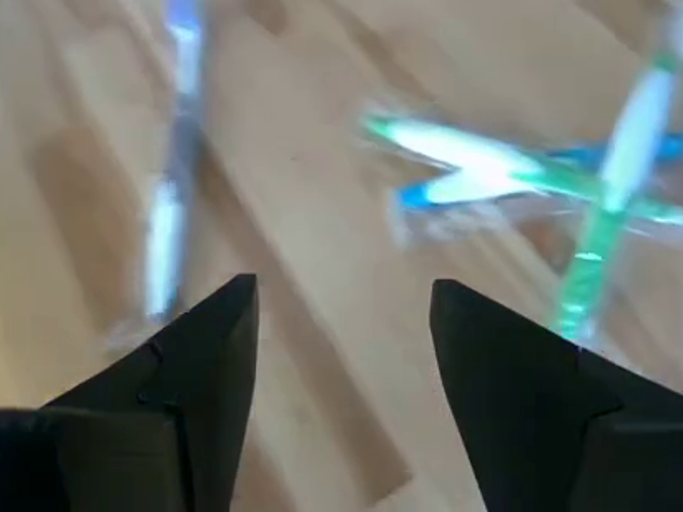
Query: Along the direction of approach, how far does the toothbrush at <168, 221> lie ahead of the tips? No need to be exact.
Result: 13 cm
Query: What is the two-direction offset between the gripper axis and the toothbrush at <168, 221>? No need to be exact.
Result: 7 cm to the left and 3 cm down
